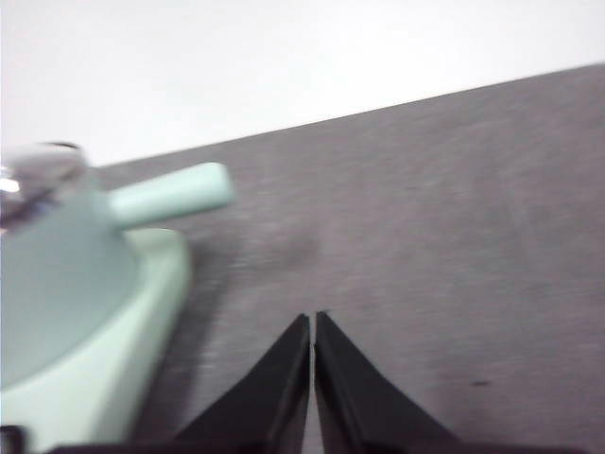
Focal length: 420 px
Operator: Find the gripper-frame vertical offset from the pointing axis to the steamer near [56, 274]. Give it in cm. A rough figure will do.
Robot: 4 cm down
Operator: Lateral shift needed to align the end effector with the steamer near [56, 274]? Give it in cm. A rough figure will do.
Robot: 15 cm to the left
